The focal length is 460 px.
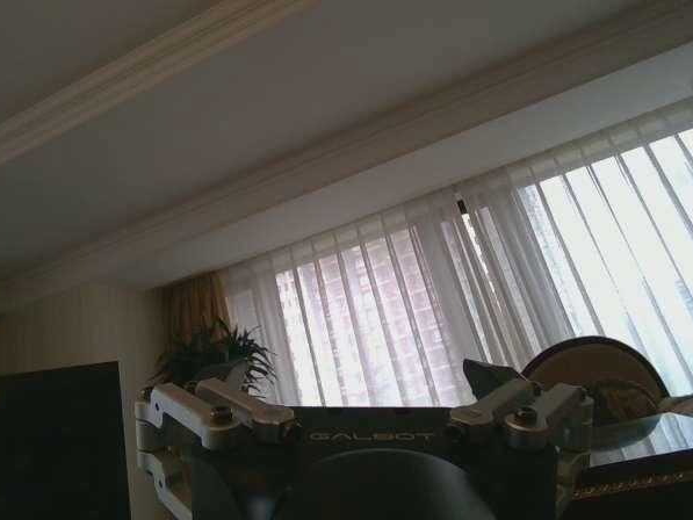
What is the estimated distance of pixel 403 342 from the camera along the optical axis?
10.166 ft

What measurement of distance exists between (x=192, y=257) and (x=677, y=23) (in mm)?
2958

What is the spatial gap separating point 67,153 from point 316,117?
1214mm

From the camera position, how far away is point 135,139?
7.057ft

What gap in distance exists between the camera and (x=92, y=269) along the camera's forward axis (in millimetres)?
2954

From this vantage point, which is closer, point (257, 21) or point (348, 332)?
point (257, 21)

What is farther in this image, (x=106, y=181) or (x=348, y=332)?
(x=348, y=332)

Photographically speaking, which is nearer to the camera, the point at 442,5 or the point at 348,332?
the point at 442,5

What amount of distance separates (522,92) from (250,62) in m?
1.37

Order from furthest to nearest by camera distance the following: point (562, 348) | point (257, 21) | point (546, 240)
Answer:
point (546, 240) → point (562, 348) → point (257, 21)

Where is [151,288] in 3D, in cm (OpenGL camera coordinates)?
(-149.4, -21.9, -344.4)

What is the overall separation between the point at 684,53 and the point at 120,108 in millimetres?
2636

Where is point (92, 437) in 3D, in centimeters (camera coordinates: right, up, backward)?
(-144.3, -100.7, -252.3)

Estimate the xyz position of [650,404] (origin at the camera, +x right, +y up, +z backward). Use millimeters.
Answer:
(1244, -592, -1872)

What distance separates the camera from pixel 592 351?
2186 millimetres

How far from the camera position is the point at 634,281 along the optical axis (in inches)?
108.50

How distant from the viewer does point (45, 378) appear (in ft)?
8.23

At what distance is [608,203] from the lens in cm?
290.5

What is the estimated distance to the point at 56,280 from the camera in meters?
3.03

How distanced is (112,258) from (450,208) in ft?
7.59

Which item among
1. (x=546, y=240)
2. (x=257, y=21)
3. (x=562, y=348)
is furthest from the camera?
(x=546, y=240)

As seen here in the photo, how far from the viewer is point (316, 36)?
1.85m

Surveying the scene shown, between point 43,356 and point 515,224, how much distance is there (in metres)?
3.28
